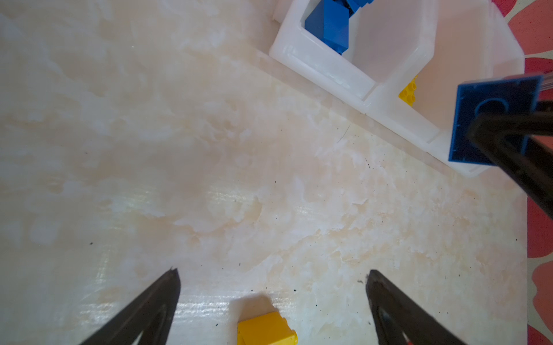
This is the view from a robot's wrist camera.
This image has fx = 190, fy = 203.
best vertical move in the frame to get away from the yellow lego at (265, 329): up
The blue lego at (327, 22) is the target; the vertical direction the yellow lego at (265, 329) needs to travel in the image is up.
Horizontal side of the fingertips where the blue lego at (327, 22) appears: right
